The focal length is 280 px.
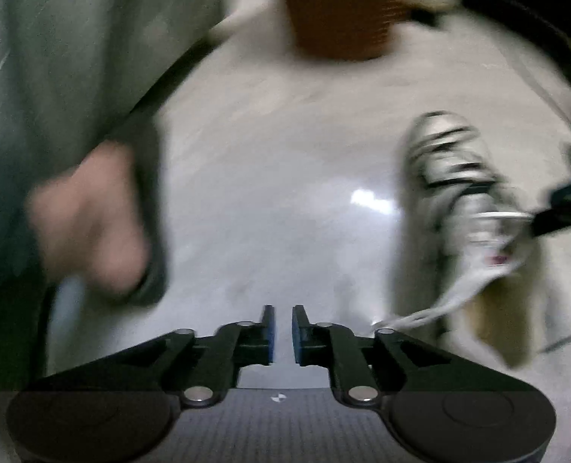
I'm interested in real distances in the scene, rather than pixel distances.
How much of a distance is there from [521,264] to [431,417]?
194mm

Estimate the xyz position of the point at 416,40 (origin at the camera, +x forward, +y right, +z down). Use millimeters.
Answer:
(393, 244, -359)

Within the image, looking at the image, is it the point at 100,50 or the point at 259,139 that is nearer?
the point at 100,50

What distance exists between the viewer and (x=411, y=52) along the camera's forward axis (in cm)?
37.7

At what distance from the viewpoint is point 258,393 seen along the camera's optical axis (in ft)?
0.195

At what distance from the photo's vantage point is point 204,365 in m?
0.072

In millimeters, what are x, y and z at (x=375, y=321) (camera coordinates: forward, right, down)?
(240, 83, 82)

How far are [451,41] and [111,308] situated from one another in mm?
720

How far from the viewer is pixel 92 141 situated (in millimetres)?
252

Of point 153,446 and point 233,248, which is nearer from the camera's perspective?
point 153,446

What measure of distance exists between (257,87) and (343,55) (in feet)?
0.461

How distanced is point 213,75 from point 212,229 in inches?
10.57

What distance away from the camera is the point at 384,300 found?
9.71 inches

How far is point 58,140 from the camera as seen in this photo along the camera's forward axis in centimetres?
20.6

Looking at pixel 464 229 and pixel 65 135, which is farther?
pixel 65 135

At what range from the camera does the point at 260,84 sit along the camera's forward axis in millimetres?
368

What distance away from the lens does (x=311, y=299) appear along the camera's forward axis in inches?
10.05

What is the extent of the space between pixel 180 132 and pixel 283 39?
0.836 ft

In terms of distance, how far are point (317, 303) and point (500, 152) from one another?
321 mm

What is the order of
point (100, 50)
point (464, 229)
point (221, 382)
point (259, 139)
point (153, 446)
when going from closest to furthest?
point (153, 446), point (221, 382), point (464, 229), point (100, 50), point (259, 139)

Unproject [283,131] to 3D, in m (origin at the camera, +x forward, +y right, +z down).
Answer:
(0.330, -0.003, -0.123)

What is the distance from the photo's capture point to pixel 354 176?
0.974 ft

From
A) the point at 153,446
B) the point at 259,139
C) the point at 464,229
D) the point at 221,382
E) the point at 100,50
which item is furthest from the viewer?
the point at 259,139
